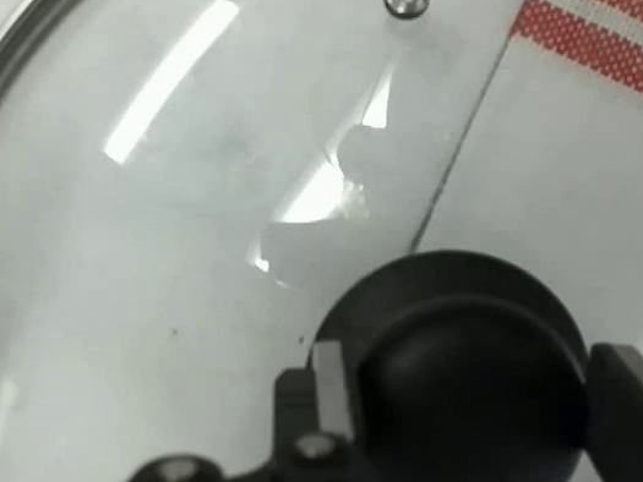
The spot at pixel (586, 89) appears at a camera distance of 20.9cm.
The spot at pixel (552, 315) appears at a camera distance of 17.0cm.
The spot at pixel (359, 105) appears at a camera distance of 20.9cm.
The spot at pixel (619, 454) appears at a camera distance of 15.4cm.
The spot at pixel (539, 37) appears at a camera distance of 20.8cm.
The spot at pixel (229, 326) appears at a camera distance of 21.1cm.
